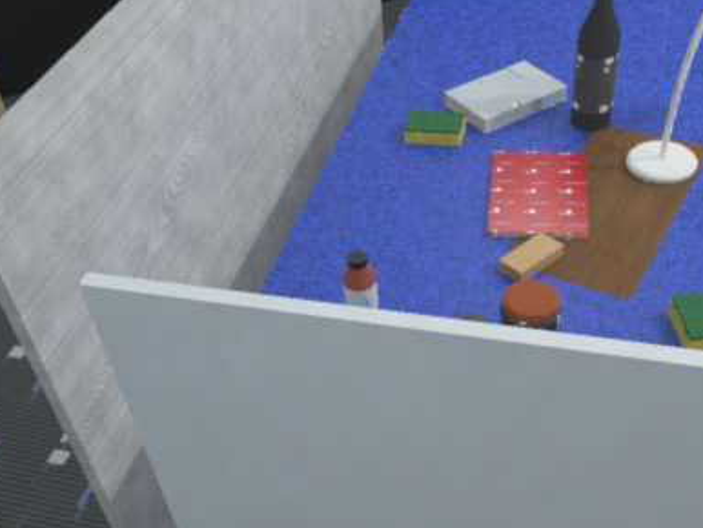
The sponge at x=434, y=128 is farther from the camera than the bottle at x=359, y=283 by 40 cm.
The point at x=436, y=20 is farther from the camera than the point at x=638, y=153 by 52 cm.
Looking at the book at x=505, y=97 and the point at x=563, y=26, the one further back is the point at x=563, y=26.
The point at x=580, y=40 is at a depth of 163 cm.
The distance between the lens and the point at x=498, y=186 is 159 cm.
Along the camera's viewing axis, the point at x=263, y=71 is 165 cm out.
